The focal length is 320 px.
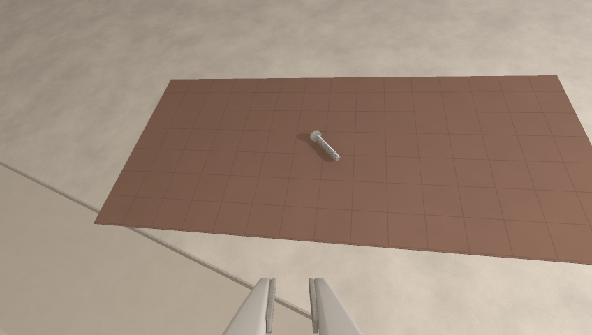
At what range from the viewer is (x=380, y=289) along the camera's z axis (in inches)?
12.62

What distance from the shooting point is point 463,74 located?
0.483m

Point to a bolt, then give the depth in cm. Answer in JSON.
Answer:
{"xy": [324, 144], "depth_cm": 42.3}

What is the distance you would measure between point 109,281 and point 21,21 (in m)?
0.800

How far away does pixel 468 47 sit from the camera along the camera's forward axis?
0.517 metres

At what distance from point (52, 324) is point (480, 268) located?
1256 millimetres

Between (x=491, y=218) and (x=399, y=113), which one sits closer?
(x=491, y=218)

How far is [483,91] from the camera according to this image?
1.497ft

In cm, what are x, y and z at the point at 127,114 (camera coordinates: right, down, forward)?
(-27.6, -8.6, 52.5)

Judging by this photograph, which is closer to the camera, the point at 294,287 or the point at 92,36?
the point at 294,287

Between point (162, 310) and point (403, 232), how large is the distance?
926 millimetres

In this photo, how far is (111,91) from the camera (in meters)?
0.567

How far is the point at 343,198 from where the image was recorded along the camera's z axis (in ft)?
1.261

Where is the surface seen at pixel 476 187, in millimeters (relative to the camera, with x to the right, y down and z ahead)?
(209, 23, 371)

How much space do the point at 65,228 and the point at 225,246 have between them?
46.74 inches

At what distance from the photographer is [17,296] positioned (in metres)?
1.093

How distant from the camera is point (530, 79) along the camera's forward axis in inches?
18.07

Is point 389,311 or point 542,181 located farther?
point 542,181
